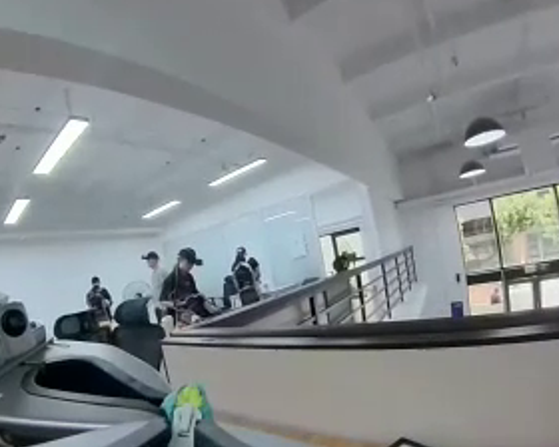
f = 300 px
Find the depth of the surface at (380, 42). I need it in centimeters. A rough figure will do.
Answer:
Its depth is about 394 centimeters.
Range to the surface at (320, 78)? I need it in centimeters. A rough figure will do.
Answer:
Roughly 369 centimeters from the viewpoint.
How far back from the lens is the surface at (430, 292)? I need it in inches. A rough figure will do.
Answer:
Approximately 270 inches.
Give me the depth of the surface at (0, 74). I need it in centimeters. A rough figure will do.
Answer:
That's 211 centimeters.
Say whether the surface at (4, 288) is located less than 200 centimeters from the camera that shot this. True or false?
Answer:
False.
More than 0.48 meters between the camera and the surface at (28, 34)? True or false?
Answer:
True.
